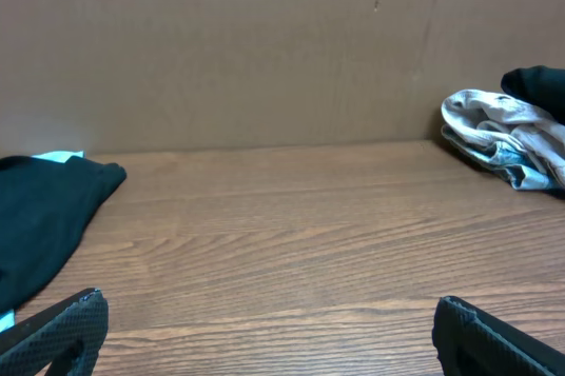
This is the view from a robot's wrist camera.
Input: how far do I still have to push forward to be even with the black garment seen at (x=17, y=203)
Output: 11.6 inches
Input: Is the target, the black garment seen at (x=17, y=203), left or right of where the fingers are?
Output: left
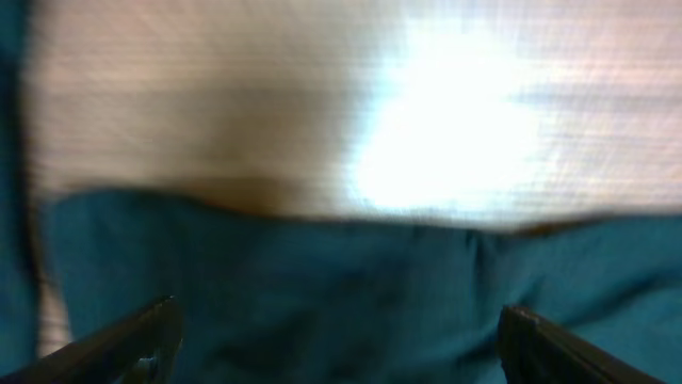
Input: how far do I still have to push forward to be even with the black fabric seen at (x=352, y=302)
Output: 1.7 inches
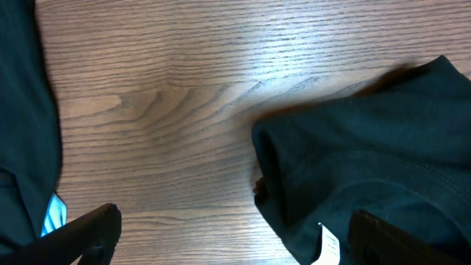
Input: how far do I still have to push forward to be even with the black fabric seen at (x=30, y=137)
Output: 4.8 inches
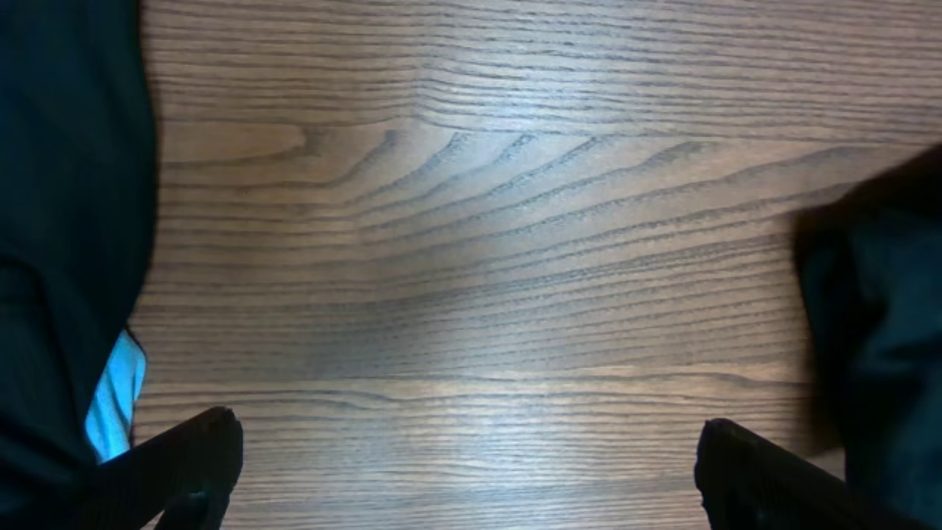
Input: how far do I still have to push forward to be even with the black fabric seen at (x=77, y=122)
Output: 4.7 inches
